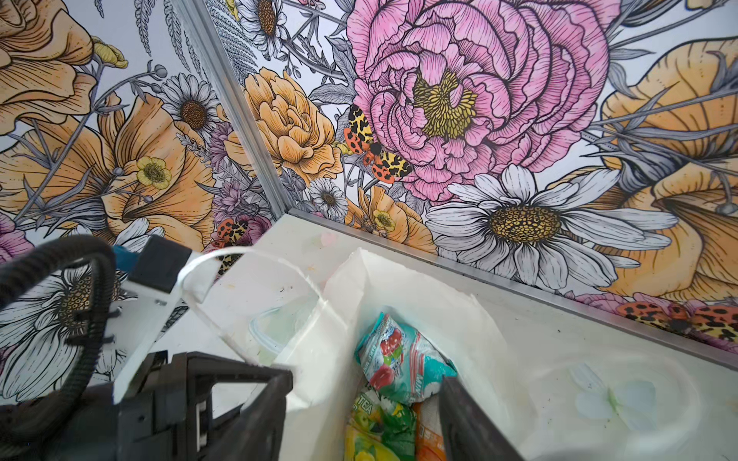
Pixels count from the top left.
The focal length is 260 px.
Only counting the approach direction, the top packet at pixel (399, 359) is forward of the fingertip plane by 16.4 centimetres.
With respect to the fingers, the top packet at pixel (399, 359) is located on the right.
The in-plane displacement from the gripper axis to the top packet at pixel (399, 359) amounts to 4.9 centimetres to the right and 17.6 centimetres down.
